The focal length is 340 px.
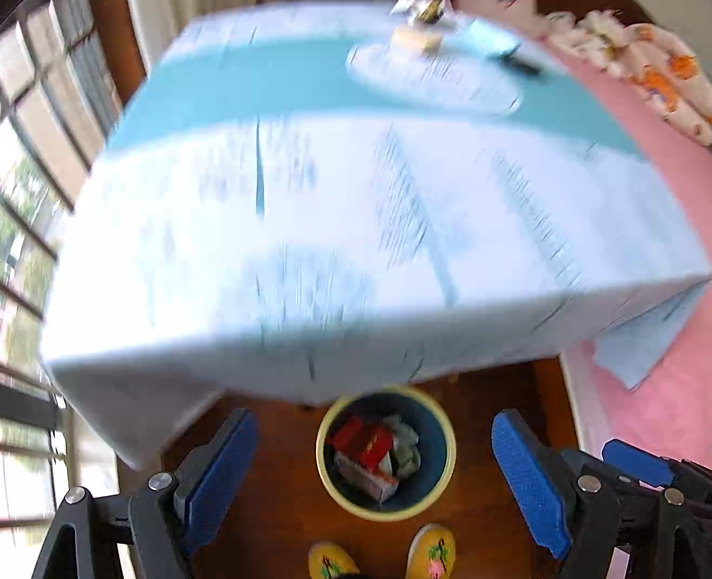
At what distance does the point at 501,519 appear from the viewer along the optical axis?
2.126ft

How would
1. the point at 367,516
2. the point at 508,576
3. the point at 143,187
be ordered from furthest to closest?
the point at 508,576
the point at 367,516
the point at 143,187

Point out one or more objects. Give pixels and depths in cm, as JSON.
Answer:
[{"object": "wooden floor", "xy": [275, 506], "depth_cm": 65.8}, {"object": "trash bin", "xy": [386, 510], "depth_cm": 49.3}]

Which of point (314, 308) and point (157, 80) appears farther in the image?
point (157, 80)

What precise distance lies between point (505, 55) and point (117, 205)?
0.509 m

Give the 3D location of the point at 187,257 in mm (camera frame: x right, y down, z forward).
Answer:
(-101, -21, 182)

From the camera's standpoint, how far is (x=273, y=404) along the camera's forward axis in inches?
30.56

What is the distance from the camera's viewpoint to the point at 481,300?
0.180 m

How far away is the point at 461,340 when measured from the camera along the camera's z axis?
0.705 ft

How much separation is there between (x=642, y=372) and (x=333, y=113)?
1.670ft

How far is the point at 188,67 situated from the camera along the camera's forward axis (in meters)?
0.310

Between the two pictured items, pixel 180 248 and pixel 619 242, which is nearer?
pixel 180 248

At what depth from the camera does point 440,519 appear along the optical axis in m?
0.651

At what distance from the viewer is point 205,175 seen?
21.5 centimetres

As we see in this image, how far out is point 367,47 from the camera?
0.339 m

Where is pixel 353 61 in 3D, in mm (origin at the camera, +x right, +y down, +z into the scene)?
(-6, -258, 313)

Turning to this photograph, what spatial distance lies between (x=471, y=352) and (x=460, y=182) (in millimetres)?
133

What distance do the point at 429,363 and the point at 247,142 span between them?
0.226m
